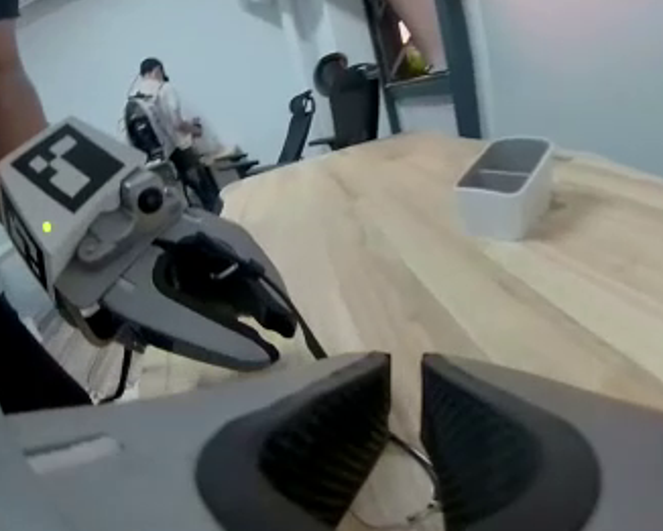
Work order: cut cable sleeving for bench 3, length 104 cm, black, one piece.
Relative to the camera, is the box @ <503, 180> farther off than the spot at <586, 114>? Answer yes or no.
No.

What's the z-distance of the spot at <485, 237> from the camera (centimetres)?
33.3

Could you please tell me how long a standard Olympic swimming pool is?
A standard Olympic swimming pool is 50 metres long.

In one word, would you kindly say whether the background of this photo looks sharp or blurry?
Blurry

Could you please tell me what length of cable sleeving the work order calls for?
The work order calls for a length of 104 cm.

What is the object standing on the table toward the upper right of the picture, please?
A white, open-topped container

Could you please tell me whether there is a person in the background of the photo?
Yes, there is a person in the background.

